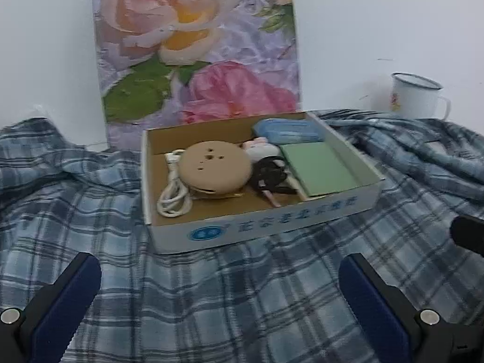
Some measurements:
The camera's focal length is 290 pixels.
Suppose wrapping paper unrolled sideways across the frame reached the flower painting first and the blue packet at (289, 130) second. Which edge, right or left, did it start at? left
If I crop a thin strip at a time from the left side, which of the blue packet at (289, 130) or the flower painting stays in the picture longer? the blue packet
